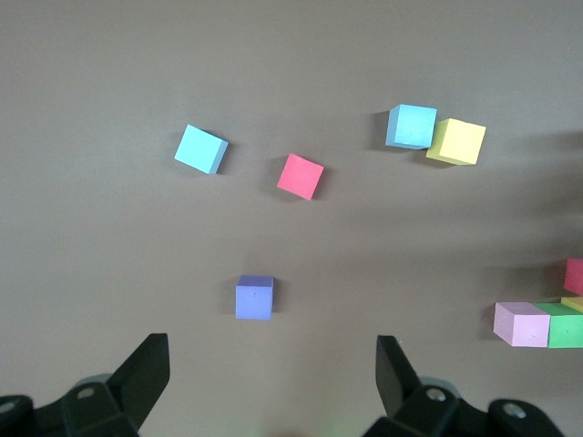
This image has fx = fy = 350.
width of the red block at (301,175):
6cm
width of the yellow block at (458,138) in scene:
7cm
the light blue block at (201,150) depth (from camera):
57cm
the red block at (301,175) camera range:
57cm
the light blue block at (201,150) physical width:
7cm
